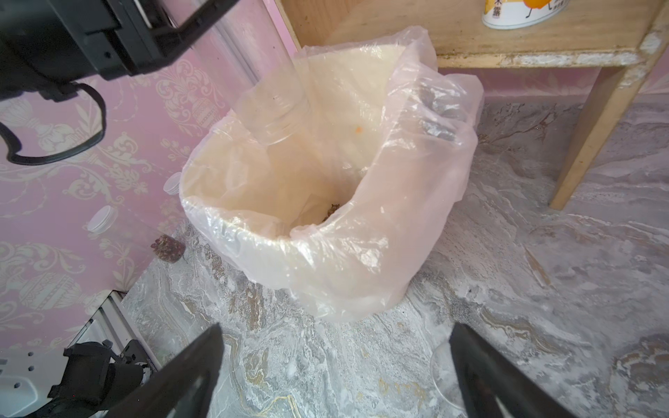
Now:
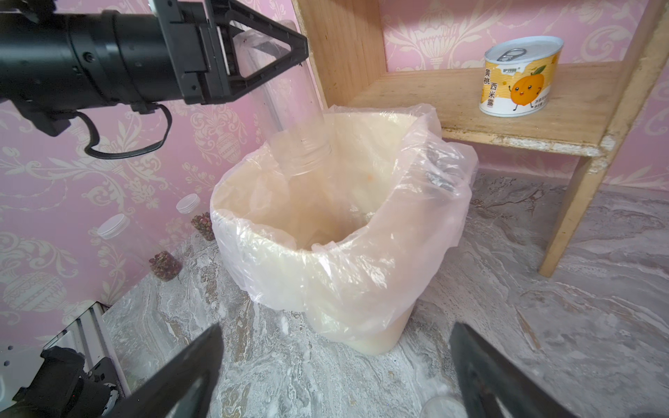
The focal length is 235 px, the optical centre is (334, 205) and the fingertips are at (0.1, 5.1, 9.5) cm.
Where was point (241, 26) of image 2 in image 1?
out of view
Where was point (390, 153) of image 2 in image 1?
[378, 98]
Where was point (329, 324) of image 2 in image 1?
[324, 308]
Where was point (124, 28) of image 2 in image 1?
out of view
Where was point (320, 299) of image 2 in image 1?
[309, 286]
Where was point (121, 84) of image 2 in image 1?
[11, 66]
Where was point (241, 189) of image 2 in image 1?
[213, 167]
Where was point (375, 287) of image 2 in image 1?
[367, 272]
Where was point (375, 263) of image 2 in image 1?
[364, 244]
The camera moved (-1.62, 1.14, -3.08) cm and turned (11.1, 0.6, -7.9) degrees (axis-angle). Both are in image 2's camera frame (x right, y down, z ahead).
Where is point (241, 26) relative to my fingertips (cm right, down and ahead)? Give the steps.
Same point in image 1: out of view, so can't triangulate
Depth by eye ≈ 18.1 cm
Right of the camera ≈ -7.2 cm
Down from the camera ≈ -12.8 cm
From the fingertips = (right, down, depth) − fingertips = (-7.2, -12.8, 18.1) − (0.1, 5.1, 9.5) = (-7.3, -17.9, 8.6) cm
Is that point where the fingertips would close? no
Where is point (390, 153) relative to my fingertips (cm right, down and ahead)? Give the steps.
Same point in image 1: (378, 98)
Lens distortion: small
With the camera's turn undone = (378, 98) rotated by (-11.1, -0.6, 7.9) degrees = (383, 155)
Shift in x = 383 − 390 = -7 px, too small to triangulate
Depth by eye ≈ 31.2 cm
Right of the camera ≈ 7.4 cm
Down from the camera ≈ -6.4 cm
From the fingertips = (right, down, depth) − fingertips = (7.4, -6.4, 31.2) − (0.1, 5.1, 9.5) = (7.3, -11.5, 21.7) cm
Is that point where the fingertips would close? no
